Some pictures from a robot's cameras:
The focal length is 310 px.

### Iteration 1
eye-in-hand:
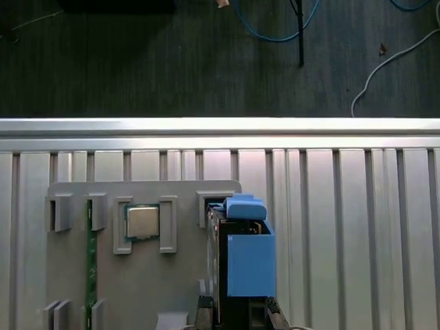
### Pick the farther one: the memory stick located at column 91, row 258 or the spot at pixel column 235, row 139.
The spot at pixel column 235, row 139

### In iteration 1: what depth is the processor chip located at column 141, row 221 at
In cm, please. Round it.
Approximately 32 centimeters


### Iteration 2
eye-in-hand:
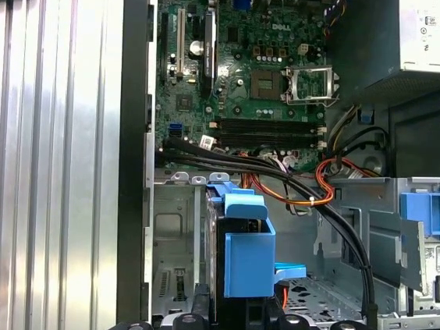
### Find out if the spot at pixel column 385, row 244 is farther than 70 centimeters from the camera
No

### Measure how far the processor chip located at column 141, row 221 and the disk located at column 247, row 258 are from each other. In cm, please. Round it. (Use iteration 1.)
Approximately 21 centimeters


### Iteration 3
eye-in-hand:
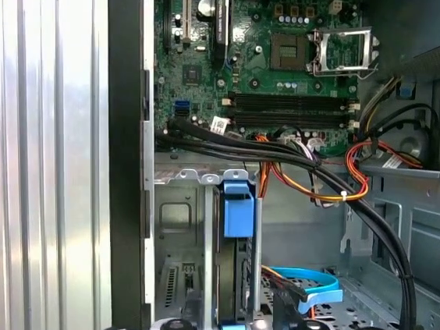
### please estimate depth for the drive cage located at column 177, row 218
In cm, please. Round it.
Approximately 37 centimeters

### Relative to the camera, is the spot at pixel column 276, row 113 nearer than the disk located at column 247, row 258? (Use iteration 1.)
No

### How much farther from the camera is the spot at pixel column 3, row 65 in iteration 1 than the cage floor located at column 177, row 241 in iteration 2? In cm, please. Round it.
73 centimeters


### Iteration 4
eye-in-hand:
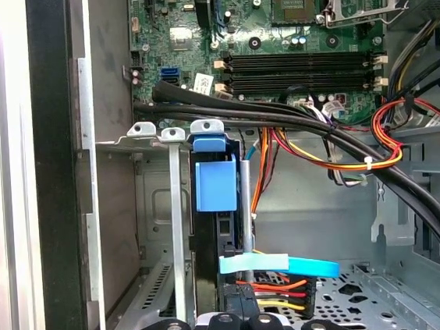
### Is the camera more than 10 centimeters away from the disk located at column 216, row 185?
Yes

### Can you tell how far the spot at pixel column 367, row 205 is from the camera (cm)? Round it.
Approximately 32 centimeters

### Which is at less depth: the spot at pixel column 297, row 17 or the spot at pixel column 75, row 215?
The spot at pixel column 75, row 215

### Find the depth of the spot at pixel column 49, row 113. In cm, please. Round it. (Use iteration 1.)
Approximately 113 centimeters

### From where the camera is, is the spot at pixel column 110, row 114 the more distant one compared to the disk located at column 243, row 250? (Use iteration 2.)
Yes

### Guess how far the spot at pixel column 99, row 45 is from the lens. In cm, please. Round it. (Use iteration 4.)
Approximately 23 centimeters

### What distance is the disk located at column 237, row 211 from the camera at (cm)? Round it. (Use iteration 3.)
Approximately 22 centimeters

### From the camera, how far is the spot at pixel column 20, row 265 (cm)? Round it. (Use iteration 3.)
Approximately 35 centimeters

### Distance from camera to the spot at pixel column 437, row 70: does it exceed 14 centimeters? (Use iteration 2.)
Yes

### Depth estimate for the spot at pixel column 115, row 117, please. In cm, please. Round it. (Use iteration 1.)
Approximately 115 centimeters

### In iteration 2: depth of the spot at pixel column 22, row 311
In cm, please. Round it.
Approximately 38 centimeters

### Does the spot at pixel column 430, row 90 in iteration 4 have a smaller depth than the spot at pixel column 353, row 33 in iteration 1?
Yes

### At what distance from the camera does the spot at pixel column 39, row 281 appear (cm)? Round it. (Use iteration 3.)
Approximately 36 centimeters

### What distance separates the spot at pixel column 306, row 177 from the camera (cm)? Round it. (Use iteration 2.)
Approximately 42 centimeters

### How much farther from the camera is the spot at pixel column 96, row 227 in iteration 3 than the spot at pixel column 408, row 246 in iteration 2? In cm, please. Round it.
9 centimeters

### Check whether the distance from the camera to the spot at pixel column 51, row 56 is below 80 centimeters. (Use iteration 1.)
No

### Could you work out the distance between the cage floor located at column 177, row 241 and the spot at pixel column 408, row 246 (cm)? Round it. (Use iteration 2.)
Approximately 27 centimeters

